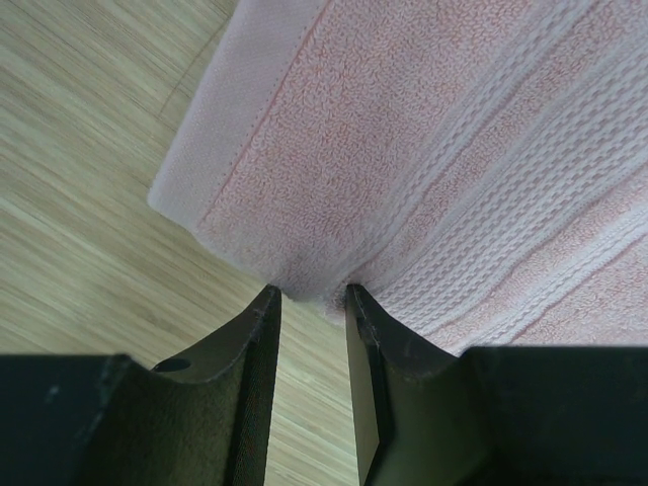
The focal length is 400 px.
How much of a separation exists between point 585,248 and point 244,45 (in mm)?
135

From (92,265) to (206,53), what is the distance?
0.317 feet

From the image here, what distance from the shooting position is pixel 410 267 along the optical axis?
151mm

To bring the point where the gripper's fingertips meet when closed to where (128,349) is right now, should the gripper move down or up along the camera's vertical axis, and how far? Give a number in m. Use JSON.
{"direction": "down", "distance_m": 0.030}

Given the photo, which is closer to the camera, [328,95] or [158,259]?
[328,95]

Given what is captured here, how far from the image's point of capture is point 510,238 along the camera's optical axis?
14.2 cm

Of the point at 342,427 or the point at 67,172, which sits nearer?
the point at 67,172

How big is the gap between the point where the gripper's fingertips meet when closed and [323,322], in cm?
2.0

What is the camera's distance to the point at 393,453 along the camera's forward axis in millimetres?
68

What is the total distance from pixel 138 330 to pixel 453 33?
6.52 inches

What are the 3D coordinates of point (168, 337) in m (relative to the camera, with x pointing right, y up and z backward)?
(-0.069, -0.041, -0.175)

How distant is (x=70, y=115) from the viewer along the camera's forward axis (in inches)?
5.05

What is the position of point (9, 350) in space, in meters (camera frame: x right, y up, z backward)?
(-0.150, -0.050, -0.187)

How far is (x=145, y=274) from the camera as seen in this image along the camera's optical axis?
0.520 ft

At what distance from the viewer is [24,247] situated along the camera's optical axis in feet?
0.512

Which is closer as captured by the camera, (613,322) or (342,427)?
(613,322)

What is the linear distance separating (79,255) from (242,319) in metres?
0.092

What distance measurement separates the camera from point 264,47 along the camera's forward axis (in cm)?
11.5

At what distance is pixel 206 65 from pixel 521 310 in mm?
146

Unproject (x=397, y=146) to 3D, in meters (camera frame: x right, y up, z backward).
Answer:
(0.023, 0.032, -0.129)

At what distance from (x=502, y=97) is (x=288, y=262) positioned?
0.092 meters

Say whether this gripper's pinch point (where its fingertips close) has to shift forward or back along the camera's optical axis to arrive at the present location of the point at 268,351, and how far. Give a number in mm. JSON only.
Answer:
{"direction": "back", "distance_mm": 43}

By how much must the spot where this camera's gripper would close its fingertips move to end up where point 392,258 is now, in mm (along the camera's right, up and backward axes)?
(29, 13, 0)

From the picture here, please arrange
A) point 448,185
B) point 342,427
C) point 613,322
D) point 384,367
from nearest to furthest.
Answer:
point 384,367
point 448,185
point 613,322
point 342,427

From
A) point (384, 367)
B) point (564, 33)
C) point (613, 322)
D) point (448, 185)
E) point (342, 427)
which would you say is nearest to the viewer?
point (384, 367)

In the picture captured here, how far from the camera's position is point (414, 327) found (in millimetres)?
164

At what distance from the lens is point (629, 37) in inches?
4.29
